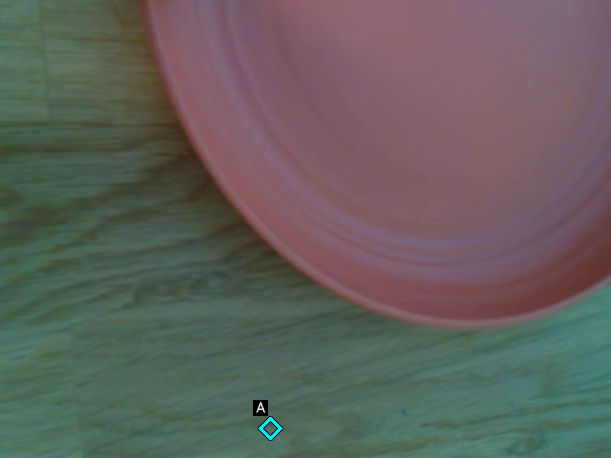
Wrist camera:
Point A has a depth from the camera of 19 centimetres.
